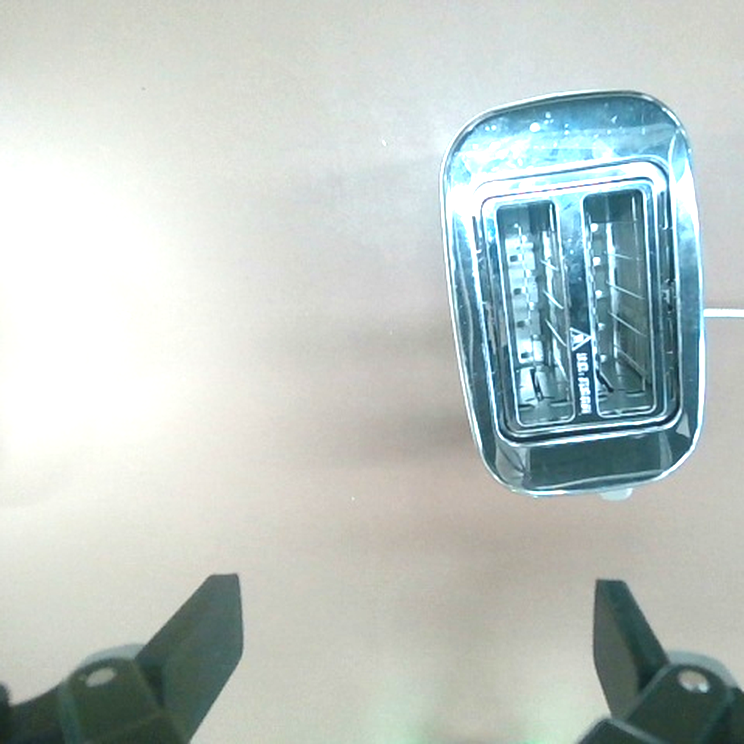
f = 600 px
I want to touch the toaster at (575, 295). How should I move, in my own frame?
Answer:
8.3 centimeters to the right, 8.4 centimeters up and 21.9 centimeters forward.
